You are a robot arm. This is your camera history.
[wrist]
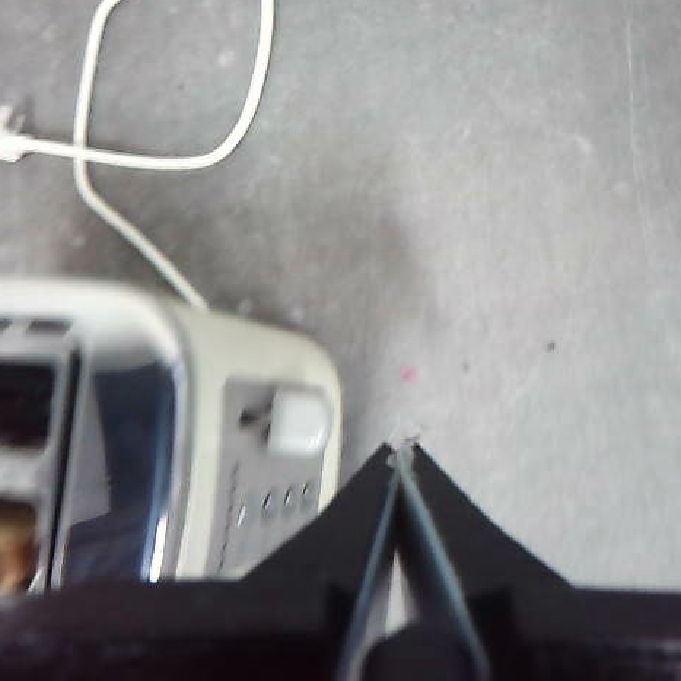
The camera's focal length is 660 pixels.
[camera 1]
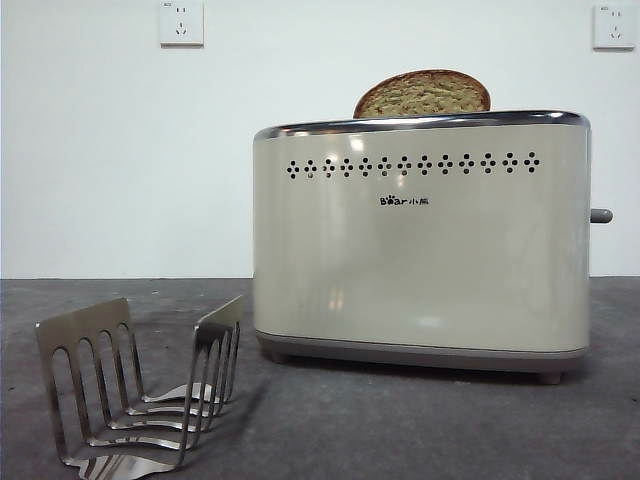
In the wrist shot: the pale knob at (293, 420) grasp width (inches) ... 1
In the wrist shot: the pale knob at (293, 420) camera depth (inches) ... 12
